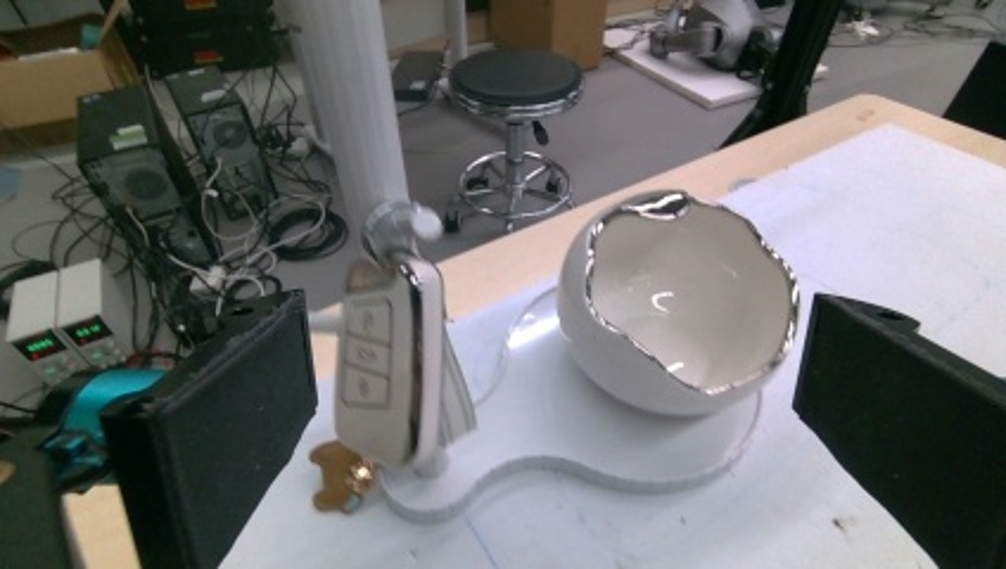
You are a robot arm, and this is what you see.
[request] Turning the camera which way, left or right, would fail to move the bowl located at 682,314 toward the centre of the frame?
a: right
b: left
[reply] b
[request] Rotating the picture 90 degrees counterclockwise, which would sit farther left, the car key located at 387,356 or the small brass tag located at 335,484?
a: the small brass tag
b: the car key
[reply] b
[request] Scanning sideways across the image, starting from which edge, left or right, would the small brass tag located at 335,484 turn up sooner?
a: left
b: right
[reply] a
